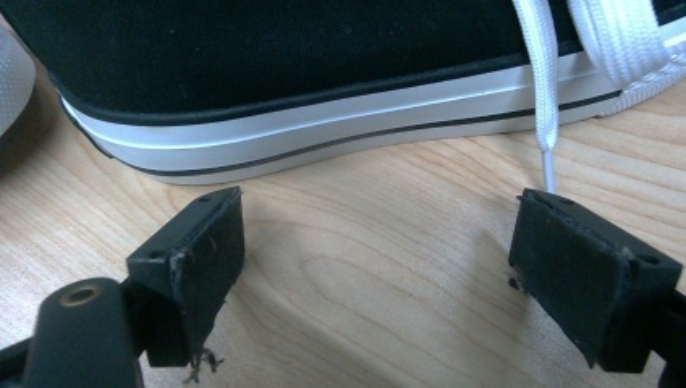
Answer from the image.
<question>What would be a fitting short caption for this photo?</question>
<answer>Black sneaker near an open gripper</answer>
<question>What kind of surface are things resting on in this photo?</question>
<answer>A light wood-grain surface</answer>
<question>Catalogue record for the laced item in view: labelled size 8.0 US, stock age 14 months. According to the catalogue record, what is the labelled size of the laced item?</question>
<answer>The labelled size is 8.0 US.</answer>
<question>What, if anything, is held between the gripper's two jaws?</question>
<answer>Nothing</answer>
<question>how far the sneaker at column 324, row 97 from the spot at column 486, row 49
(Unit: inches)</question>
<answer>~2.1in</answer>
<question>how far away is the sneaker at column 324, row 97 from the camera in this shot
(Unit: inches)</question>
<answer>Looks like 4.6in.</answer>
